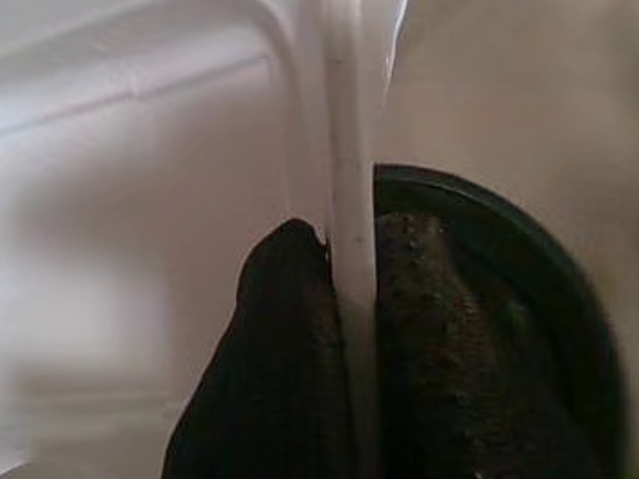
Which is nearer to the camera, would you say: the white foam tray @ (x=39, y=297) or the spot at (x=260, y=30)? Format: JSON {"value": "spot at (x=260, y=30)"}
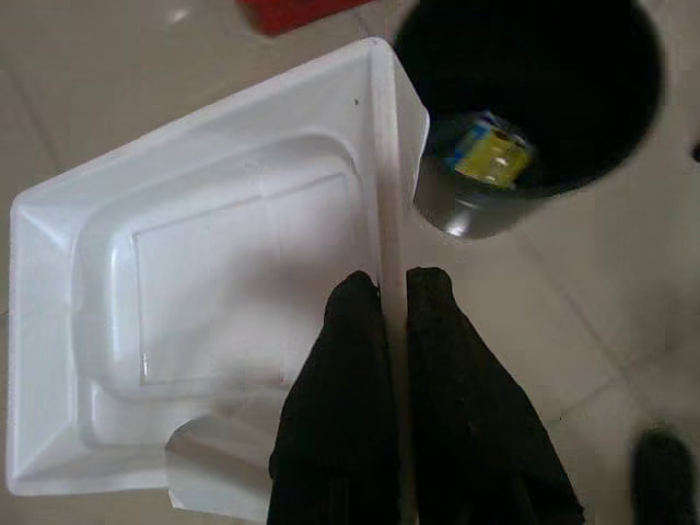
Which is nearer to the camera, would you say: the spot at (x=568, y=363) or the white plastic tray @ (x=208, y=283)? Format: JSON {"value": "white plastic tray @ (x=208, y=283)"}
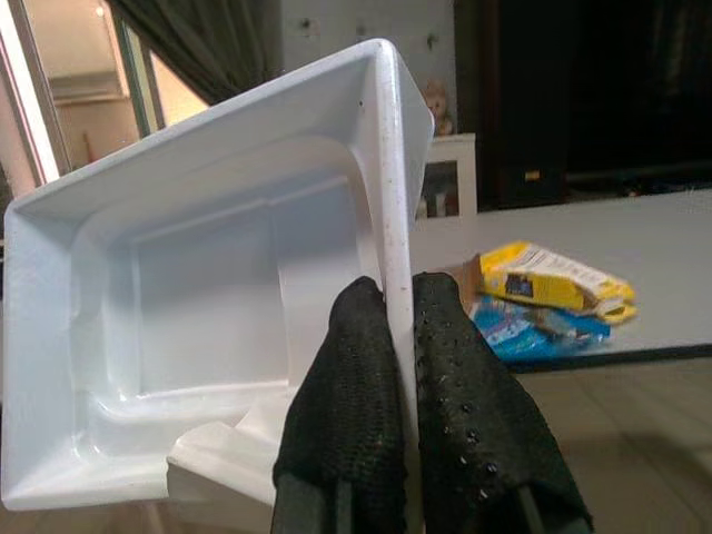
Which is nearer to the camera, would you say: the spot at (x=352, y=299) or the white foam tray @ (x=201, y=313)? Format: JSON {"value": "spot at (x=352, y=299)"}
